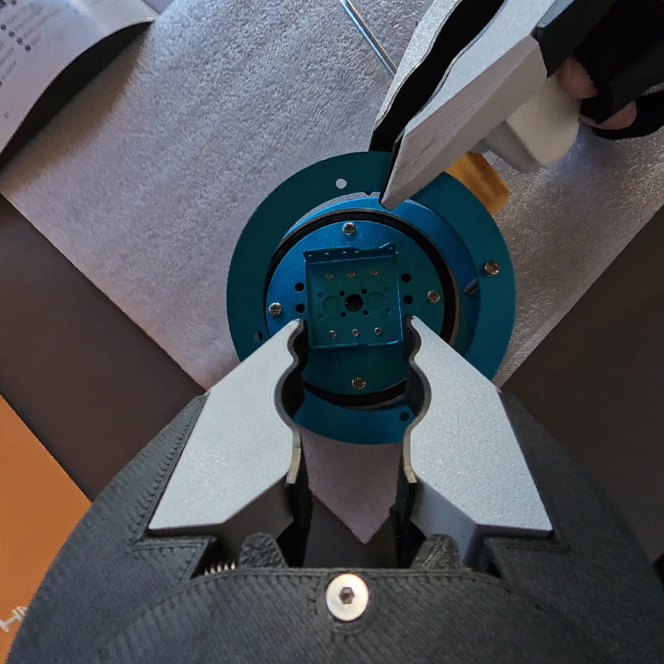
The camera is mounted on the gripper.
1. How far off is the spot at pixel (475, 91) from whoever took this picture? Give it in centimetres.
It's about 11.4 cm away.
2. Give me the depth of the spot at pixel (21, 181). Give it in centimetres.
The depth is 21.5 cm.
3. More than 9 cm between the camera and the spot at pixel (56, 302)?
yes
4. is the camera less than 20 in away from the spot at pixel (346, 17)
yes
